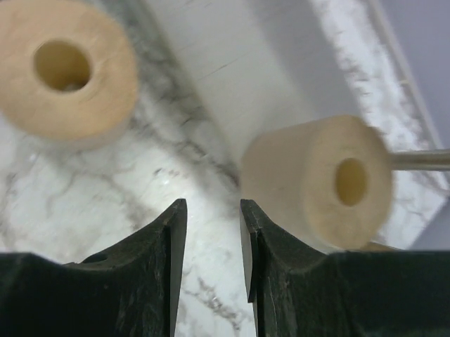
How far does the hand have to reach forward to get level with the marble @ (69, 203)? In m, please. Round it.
0.09 m.
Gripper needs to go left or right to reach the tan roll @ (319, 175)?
Right.
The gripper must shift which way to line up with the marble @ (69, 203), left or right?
Left.
